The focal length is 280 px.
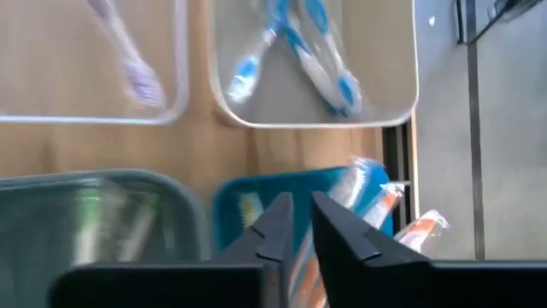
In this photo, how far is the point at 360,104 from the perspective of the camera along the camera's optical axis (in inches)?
8.10

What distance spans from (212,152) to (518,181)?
2049 millimetres

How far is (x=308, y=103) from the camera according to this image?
237mm

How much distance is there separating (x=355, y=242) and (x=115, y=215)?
0.605 ft

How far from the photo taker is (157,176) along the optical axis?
7.89 inches

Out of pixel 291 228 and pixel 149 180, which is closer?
pixel 291 228

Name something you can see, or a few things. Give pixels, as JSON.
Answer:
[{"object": "blue bin", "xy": [257, 205]}]

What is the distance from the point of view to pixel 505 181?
1.592 metres

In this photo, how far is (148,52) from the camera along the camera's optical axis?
206 mm

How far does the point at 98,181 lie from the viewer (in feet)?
0.617

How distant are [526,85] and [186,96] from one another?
214.9 centimetres

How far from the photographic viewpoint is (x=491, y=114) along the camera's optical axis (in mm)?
1544

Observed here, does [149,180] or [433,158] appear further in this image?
[433,158]

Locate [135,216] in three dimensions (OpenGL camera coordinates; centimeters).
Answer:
(-10.2, -4.5, -19.5)

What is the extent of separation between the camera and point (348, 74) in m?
0.206

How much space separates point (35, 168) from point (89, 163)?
0.031 meters

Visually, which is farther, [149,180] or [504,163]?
[504,163]

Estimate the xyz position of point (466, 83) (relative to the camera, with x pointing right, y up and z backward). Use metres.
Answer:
(1.013, 0.380, -1.481)
